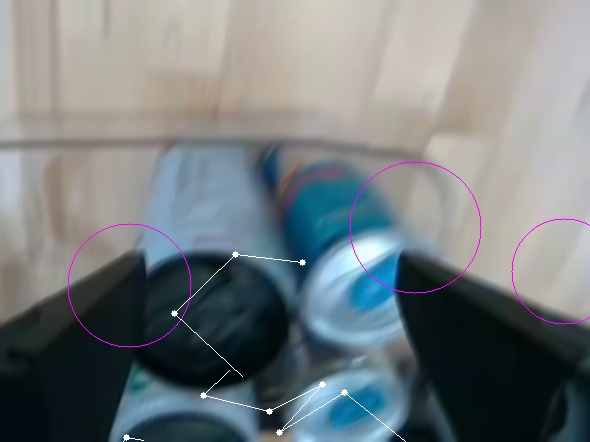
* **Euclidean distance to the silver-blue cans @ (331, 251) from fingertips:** 2.4 inches
